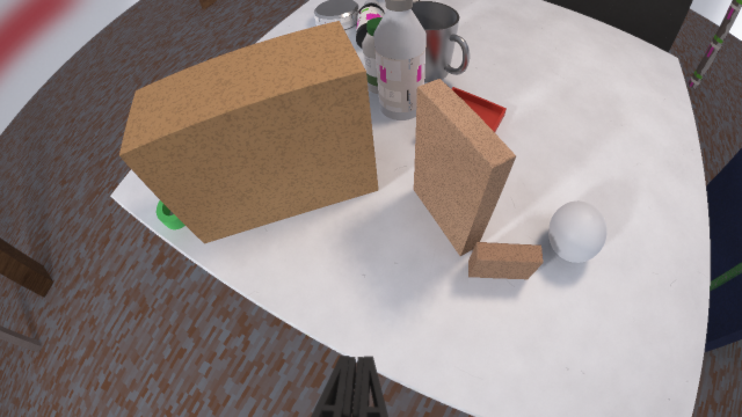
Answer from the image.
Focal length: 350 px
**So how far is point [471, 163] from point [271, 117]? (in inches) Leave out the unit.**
6.3

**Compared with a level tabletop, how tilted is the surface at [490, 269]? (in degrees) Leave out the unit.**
90

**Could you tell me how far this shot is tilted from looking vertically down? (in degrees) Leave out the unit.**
31

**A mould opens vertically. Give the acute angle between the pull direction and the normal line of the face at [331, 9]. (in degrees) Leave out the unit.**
0

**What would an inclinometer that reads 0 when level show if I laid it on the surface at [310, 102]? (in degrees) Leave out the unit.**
90

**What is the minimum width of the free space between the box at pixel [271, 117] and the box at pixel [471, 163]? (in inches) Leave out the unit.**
1.6

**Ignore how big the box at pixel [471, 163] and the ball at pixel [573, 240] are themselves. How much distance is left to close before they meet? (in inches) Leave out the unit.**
2.9

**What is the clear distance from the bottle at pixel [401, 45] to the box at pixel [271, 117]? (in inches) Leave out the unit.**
2.0

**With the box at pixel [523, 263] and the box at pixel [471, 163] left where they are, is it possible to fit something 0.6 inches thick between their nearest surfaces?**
No.

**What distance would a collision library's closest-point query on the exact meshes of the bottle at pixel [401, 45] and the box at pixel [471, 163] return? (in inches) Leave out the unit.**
4.1

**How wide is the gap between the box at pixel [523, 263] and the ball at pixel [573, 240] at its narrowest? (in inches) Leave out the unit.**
1.0

